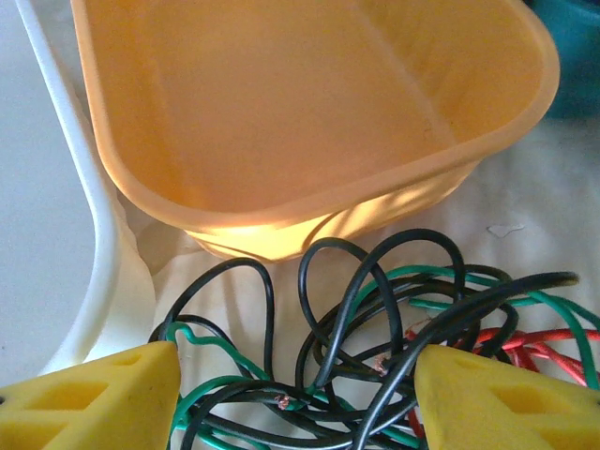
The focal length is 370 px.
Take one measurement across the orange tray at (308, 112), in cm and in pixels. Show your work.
True size ≈ 13.9 cm
Edges: (94, 130), (528, 130)
Size in pixels = 528 - 94 = 434 px
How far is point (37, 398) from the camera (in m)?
0.066
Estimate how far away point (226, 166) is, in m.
0.188
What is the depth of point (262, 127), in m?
0.198
